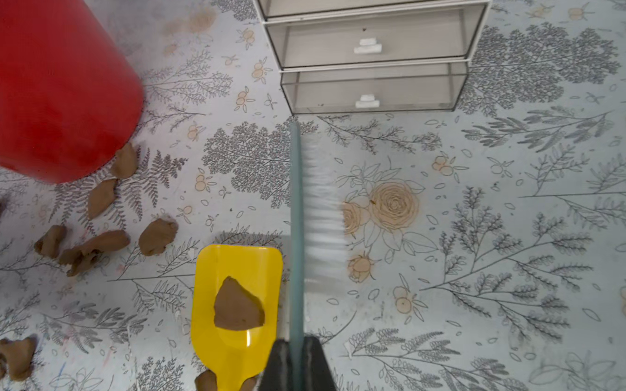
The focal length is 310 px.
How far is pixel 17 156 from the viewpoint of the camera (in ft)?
0.870

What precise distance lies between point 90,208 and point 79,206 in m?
0.020

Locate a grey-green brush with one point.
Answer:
[295, 212]

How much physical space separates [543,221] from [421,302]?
0.107 meters

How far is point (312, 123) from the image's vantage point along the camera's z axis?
304 millimetres

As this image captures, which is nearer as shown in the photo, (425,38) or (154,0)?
(425,38)

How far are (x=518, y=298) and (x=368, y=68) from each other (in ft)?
0.625

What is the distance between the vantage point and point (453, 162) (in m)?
0.267

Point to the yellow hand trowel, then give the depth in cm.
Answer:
[233, 361], 23.6 cm

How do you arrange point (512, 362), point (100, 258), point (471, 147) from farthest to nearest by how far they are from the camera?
point (100, 258) > point (471, 147) > point (512, 362)

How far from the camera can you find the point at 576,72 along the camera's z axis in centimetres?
27.8

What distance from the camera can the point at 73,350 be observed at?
0.264 m

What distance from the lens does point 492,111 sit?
10.93 inches

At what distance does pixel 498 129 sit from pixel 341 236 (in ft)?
0.520

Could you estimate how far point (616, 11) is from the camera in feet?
0.957

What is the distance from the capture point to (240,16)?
0.377m

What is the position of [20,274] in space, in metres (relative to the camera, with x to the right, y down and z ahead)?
(-0.291, 0.073, 0.298)

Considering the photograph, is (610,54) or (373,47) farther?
(610,54)

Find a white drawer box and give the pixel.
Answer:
[375, 10]

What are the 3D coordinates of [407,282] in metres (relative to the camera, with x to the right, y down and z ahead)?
(0.070, 0.060, 0.241)
